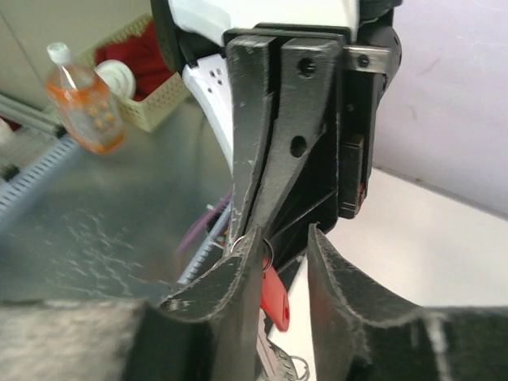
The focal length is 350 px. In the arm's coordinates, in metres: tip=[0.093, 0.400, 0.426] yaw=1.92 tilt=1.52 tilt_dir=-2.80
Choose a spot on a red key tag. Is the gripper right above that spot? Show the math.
Red key tag: at (275, 295)
Going straight down, the gripper lands at: (279, 259)
Error right in the picture ≈ 0.000 m
Error up in the picture ≈ -0.013 m
Picture right, in the arm's axes = (cos(yaw), sin(yaw)) = (cos(1.92), sin(1.92)) = (-0.342, 0.940)
Picture up, in the arm's axes = (-sin(yaw), cos(yaw)) = (-0.940, -0.342)
Move = error right · picture right + error up · picture up = 0.000 · (-0.342, 0.940) + (-0.013) · (-0.940, -0.342) = (0.012, 0.004) m
New position = tip + move = (0.093, 0.400) + (0.012, 0.004) = (0.105, 0.404) m
Distance to move = √(0.012² + 0.004²) = 0.013 m
Lined up (within 0.02 m)? 0.013 < 0.02, so yes
